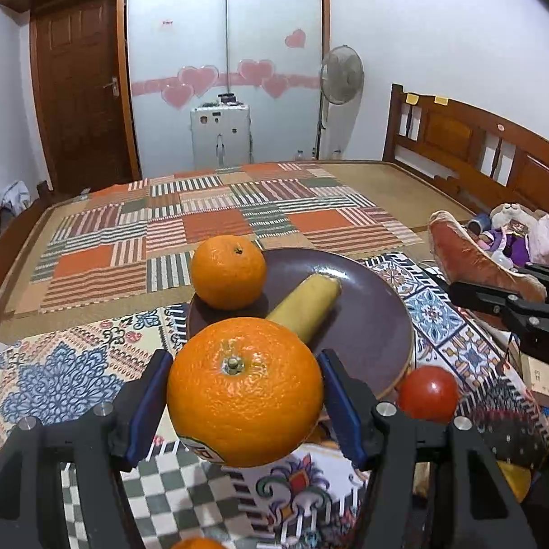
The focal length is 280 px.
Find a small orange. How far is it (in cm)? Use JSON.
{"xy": [226, 266], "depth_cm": 21.7}
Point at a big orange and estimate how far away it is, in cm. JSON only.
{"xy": [244, 382], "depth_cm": 8.7}
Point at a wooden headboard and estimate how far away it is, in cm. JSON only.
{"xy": [452, 133], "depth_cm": 93.5}
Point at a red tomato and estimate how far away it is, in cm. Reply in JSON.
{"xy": [429, 390], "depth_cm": 14.6}
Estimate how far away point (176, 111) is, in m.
1.64
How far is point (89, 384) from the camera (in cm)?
20.2
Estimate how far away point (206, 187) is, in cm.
101.4
